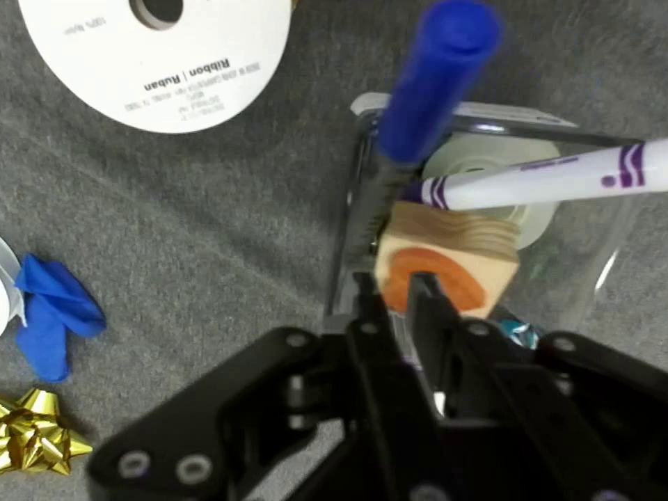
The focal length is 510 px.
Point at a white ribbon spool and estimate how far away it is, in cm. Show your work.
Pixel: (202, 77)
Opposite edges: (48, 67), (277, 67)
Apparent size = 277 − 48 = 229 px
Real size ≈ 9.1 cm
Depth = focal length × real size ÷ apparent size = 510 × 9.1 ÷ 229 = 20.3 cm
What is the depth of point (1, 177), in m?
0.248
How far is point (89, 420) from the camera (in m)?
0.333
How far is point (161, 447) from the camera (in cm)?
8.6
